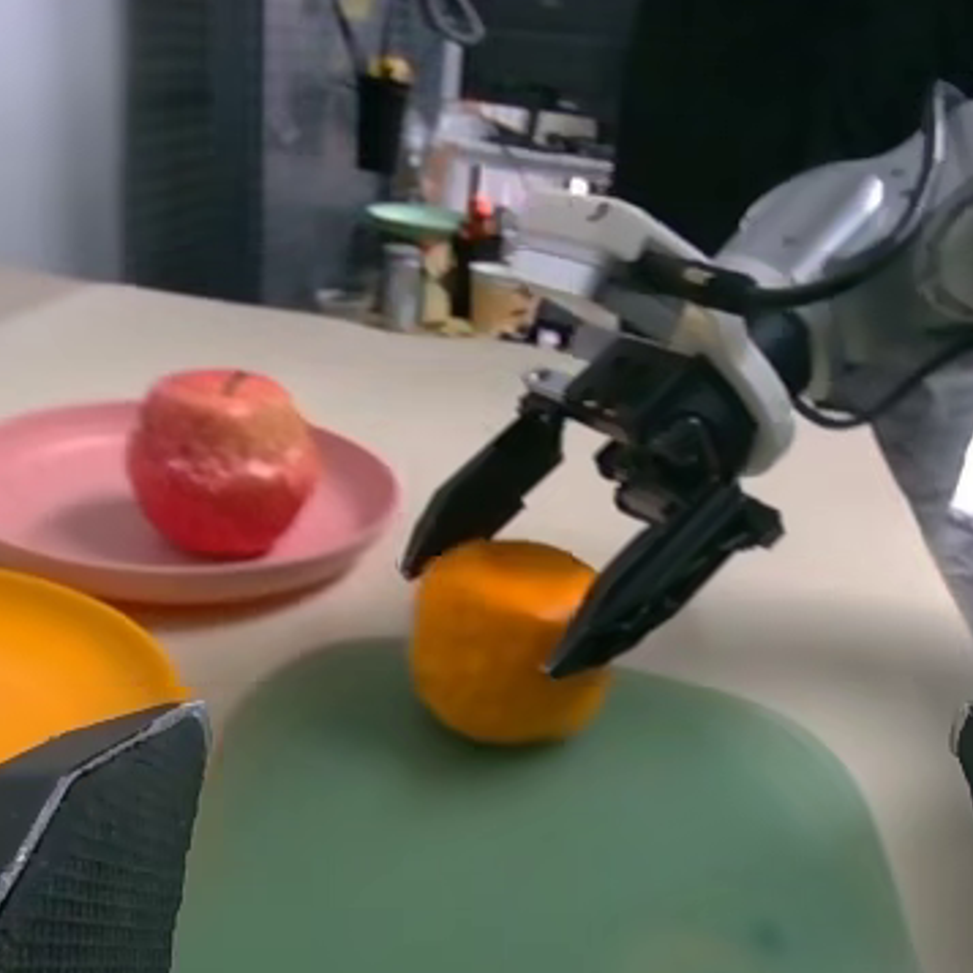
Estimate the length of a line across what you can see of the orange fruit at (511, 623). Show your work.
True span ≈ 6.4 cm
Endpoints: (511, 543), (511, 742)
Span in pixels = 742 - 543 = 199 px
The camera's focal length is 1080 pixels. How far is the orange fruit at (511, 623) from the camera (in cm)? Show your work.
Depth = focal length · true span / span in pixels = 1080 · 6.4 / 199 = 34.7 cm
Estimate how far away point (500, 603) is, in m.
0.326
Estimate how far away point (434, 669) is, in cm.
33.8
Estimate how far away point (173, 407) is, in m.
0.421
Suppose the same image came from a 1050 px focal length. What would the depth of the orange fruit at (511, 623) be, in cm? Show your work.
Depth = focal length · true span / span in pixels = 1050 · 6.4 / 199 = 33.8 cm
